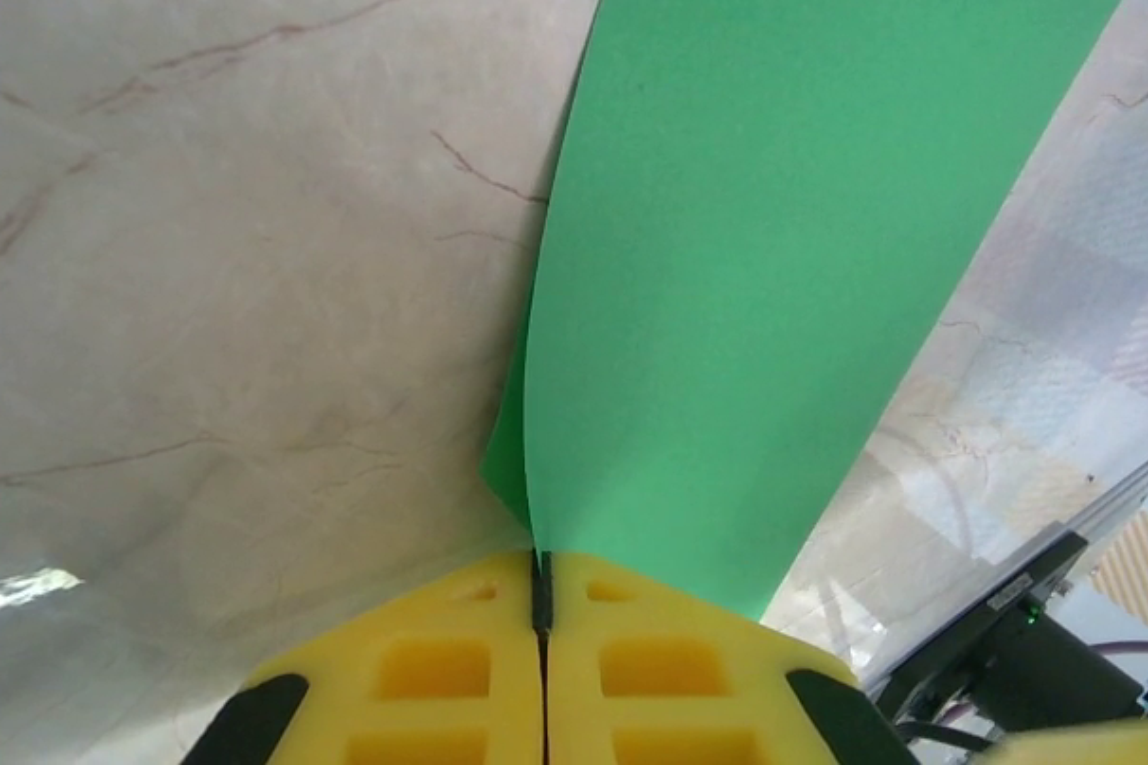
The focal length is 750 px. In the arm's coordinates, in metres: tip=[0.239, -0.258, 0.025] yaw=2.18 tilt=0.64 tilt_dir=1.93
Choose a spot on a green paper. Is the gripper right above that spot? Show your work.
Green paper: pixel (840, 44)
Where the gripper would land: (500, 543)
Error right in the picture ~ 0.049 m
Error up in the picture ~ 0.058 m
Picture right, in the arm's axes = (cos(yaw), sin(yaw)) = (cos(2.18), sin(2.18)) = (-0.572, 0.820)
Picture up, in the arm's axes = (-sin(yaw), cos(yaw)) = (-0.820, -0.572)
Move = error right * picture right + error up * picture up = 0.049 * (-0.572, 0.820) + 0.058 * (-0.820, -0.572) = (-0.076, 0.007) m
Goal = tip + move = (0.239, -0.258) + (-0.076, 0.007) = (0.163, -0.251) m
Distance to move = sqrt((-0.076)**2 + 0.007**2) = 0.076 m
Lined up (within 0.02 m)? 0.076 >= 0.02, so no
